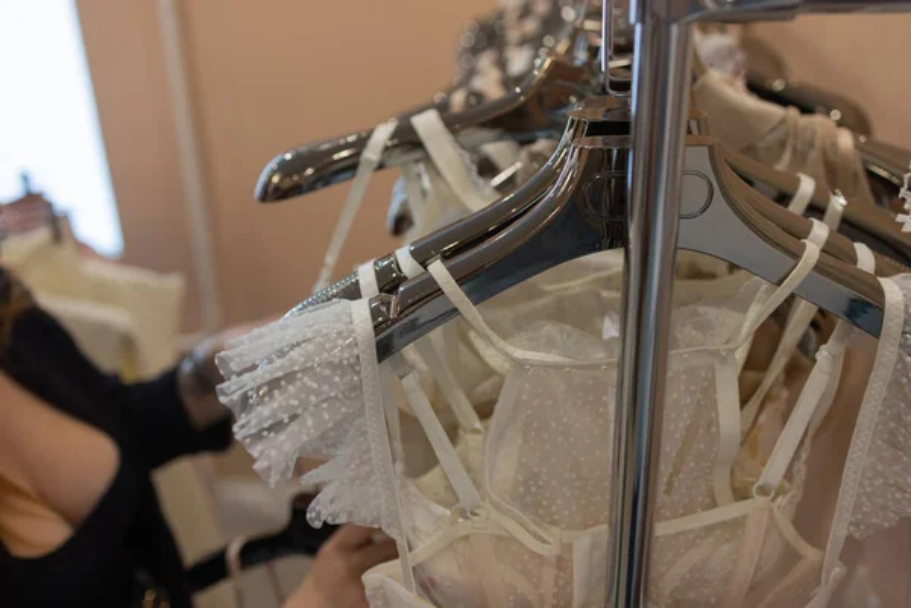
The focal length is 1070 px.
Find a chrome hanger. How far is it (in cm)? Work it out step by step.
Pixel: (548, 175)
Endpoints: (289, 312), (881, 212)
Size in the image = √((881 - 289)² + (312 - 212)²) = 600 px
Actual size ≈ 39.6 cm
Distance = focal length · actual size / size in the image = 1070 · 39.6 / 600 = 70.6 cm
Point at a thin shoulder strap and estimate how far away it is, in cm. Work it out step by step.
Pixel: (867, 420)
Endpoints: (825, 587), (898, 286)
Size in the image = √((898 - 825)² + (587 - 286)²) = 310 px
Actual size ≈ 20.4 cm
Distance = focal length · actual size / size in the image = 1070 · 20.4 / 310 = 70.4 cm
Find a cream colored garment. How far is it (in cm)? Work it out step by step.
Pixel: (782, 136)
Endpoints: (693, 87), (872, 195)
Size in the image = √((872 - 693)² + (195 - 87)²) = 209 px
Actual size ≈ 17.7 cm
Distance = focal length · actual size / size in the image = 1070 · 17.7 / 209 = 90.6 cm
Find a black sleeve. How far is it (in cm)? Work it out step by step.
Pixel: (166, 421)
Endpoints: (114, 391), (220, 450)
Size in the image = √((220 - 114)² + (450 - 391)²) = 121 px
Actual size ≈ 15.8 cm
Distance = focal length · actual size / size in the image = 1070 · 15.8 / 121 = 139.7 cm
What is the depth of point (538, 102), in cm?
86.0
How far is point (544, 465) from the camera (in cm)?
77.5
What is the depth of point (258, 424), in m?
0.708
